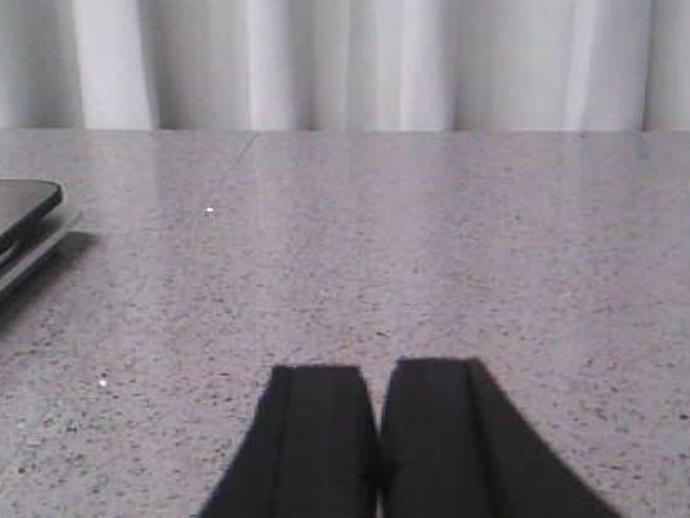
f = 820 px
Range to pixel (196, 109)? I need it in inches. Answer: 29.3 inches
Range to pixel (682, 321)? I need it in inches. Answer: 15.0 inches
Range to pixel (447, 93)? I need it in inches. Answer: 27.6 inches
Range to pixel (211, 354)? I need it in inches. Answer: 14.2 inches
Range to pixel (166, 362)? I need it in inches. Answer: 13.9 inches
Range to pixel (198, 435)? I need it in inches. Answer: 12.1 inches
